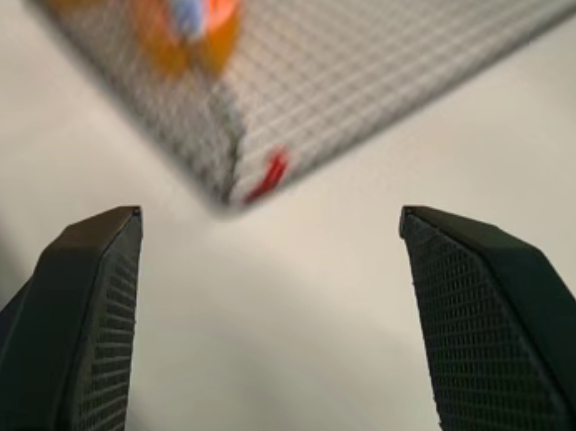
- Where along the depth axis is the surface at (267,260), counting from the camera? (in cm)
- 28 cm
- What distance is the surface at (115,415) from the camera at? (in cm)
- 8 cm
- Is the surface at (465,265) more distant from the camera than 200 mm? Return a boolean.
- false
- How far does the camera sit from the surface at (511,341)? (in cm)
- 7 cm
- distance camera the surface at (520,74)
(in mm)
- 345 mm
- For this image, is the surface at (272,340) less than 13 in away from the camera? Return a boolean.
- true
